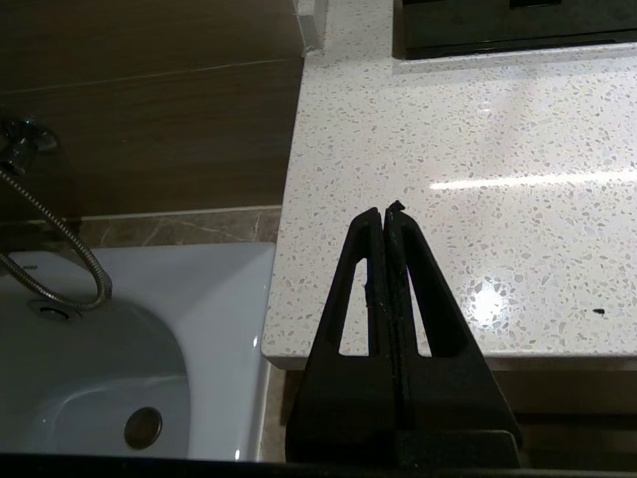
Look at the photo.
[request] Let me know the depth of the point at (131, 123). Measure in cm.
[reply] 55.8 cm
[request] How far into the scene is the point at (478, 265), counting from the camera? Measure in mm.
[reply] 285 mm
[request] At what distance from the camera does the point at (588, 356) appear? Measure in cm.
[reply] 24.1 cm
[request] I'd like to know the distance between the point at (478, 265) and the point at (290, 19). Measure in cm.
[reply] 30.3 cm
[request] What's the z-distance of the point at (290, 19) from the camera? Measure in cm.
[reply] 42.2 cm
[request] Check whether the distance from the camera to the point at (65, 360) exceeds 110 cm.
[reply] No
